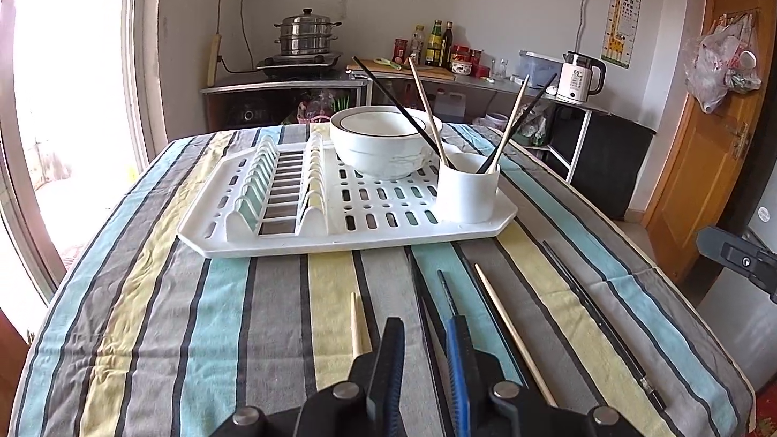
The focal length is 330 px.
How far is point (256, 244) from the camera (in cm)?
29.0
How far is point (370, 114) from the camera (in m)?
0.463
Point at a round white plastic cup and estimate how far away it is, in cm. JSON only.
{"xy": [465, 195], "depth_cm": 34.5}
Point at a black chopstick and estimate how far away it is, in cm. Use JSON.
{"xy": [617, 343], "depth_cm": 25.5}
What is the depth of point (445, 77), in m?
1.200
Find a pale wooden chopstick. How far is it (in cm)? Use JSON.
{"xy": [358, 326], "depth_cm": 24.6}
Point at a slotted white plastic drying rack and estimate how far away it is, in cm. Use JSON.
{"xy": [269, 198], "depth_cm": 37.2}
